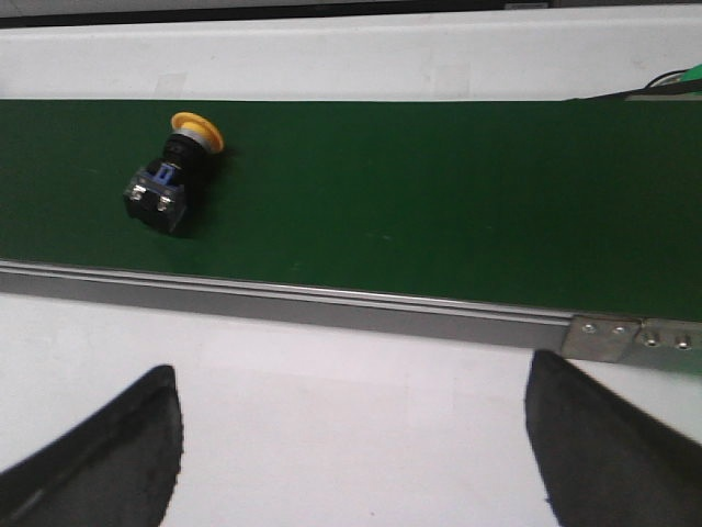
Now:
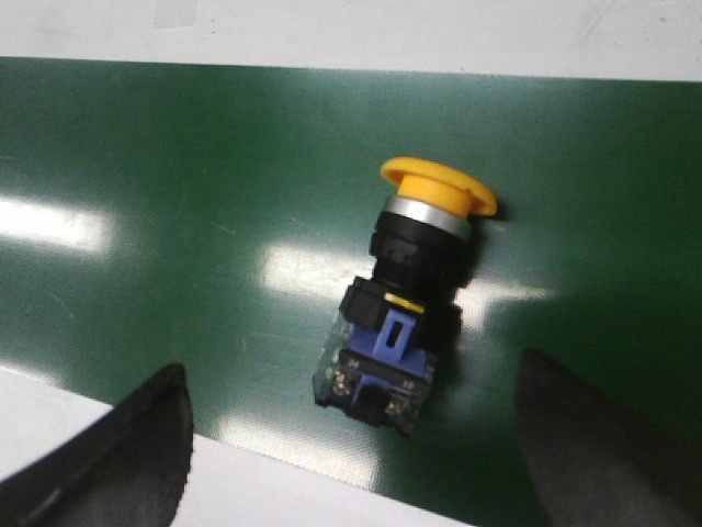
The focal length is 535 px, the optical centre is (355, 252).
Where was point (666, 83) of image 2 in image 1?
[425, 106]
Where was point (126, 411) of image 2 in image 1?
on the gripper
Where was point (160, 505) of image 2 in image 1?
on the gripper
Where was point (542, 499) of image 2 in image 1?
on the gripper
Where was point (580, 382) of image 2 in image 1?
on the gripper
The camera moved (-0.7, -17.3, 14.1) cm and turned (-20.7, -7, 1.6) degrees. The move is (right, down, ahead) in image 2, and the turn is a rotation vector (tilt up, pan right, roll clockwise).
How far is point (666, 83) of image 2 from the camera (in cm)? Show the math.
Match in image 1: (425, 106)
Lens distortion: small
Without the rotation = (425, 106) rotated by (20.7, 7, -1.6) degrees = (506, -148)
Disparity in y = -148 - 83 = -231 px
Pixels from centre = -148 - 252 = -400 px
Depth = (focal length * move down - pixels from centre * move ahead) / disparity = (535 * (-17.3) - (-400) * 14.1) / (-231) = (-9255.5 - (-5640)) / (-231) = -3615.5 / (-231) = 15.7 cm
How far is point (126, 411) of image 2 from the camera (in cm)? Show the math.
Match in image 1: it moves with the camera, so can't triangulate
Estimated depth ≈ 9.2 cm
